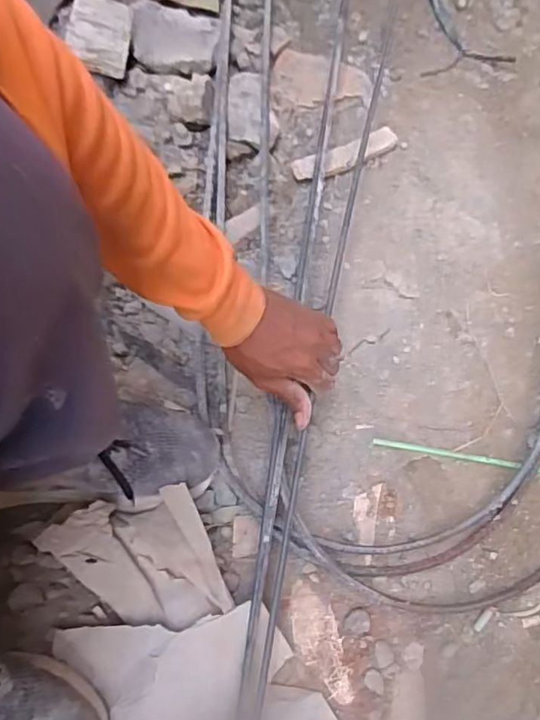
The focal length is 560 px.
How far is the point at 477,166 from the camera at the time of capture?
80.3cm

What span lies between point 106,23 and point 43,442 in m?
0.70

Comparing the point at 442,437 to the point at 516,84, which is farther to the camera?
the point at 516,84

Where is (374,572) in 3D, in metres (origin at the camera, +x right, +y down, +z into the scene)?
(0.107, 0.221, 0.535)

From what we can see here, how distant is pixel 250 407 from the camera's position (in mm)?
666

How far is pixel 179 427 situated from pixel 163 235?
209mm

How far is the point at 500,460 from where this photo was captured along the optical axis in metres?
0.58

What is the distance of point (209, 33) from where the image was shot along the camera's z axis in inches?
37.31

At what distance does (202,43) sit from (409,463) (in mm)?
673

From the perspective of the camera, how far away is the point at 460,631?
1.631 feet

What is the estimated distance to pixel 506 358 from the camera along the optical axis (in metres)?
0.65

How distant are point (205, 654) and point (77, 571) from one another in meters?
0.15

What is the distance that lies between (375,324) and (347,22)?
53.1 centimetres

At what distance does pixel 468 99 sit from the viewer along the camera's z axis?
88.2 centimetres

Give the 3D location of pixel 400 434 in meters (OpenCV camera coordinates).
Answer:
(0.148, 0.088, 0.612)

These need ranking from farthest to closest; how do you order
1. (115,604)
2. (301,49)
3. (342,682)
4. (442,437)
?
(301,49)
(442,437)
(115,604)
(342,682)

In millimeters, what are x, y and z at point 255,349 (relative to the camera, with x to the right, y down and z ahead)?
(-8, -1, 537)

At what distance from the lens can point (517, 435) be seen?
0.60 m

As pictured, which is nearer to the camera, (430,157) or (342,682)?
(342,682)

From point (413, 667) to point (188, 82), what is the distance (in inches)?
31.20

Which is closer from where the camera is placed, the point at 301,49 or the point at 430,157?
the point at 430,157

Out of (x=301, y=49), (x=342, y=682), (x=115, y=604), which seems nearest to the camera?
(x=342, y=682)

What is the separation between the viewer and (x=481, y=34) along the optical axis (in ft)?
3.16
